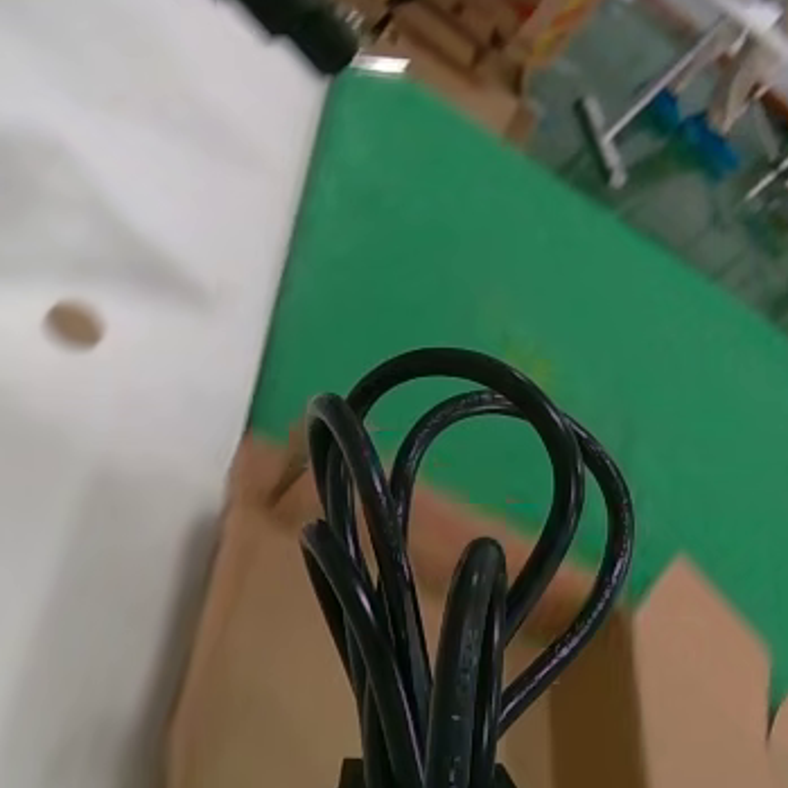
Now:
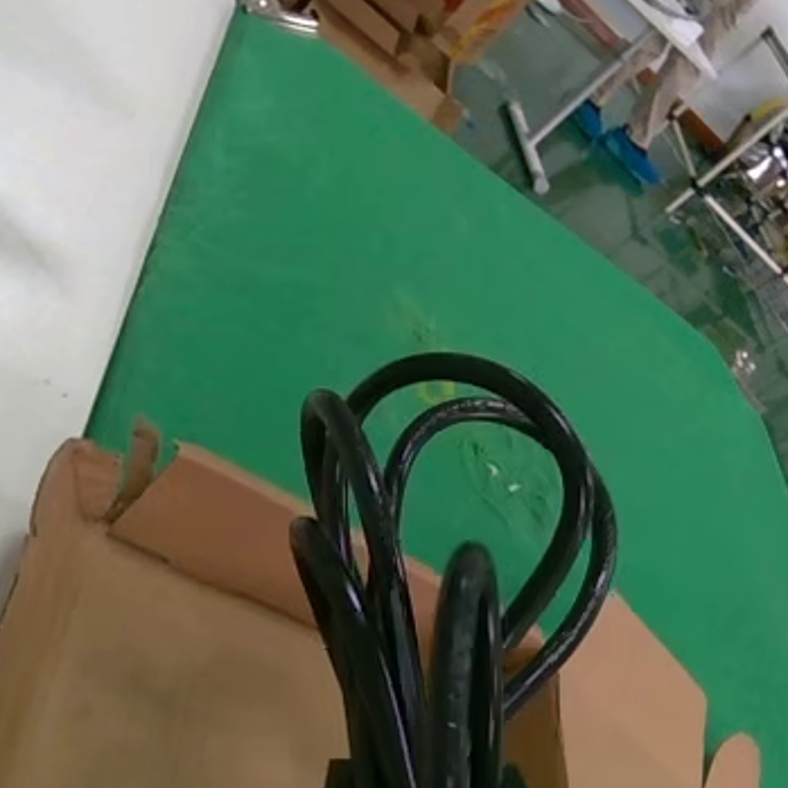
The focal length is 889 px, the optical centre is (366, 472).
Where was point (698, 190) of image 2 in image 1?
[781, 174]
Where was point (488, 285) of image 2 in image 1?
[568, 294]
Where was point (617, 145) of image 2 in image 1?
[695, 132]
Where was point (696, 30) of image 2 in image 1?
[773, 15]
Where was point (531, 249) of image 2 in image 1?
[607, 257]
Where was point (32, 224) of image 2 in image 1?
[191, 268]
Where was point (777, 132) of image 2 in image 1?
out of view
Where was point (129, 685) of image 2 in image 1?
[293, 630]
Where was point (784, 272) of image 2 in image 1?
out of view
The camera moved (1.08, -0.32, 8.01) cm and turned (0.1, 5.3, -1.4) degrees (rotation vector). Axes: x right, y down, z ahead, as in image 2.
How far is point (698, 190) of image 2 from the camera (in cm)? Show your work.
Match in image 1: (781, 174)
Lens distortion: small
With the camera's turn undone = (781, 174) rotated by (-0.1, -5.3, 1.4) degrees = (691, 196)
Parallax in x = 691 - 698 = -7 px, too small to triangulate
Depth by eye: about 416.9 cm
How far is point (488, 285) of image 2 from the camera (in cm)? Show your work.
Match in image 1: (568, 294)
Lens distortion: small
With the camera's turn undone = (568, 294) rotated by (-0.1, -5.3, 1.4) degrees = (487, 302)
Parallax in y = 302 - 285 = 17 px
Pixels from centre = 302 - 472 = -170 px
Depth = (focal length * move down - pixels from centre * move ahead) / parallax = (889 * (-0.32) - (-170) * 8.01) / 17 = (-284.48 - (-1361.7)) / 17 = 1077.22 / 17 = 63.4 cm
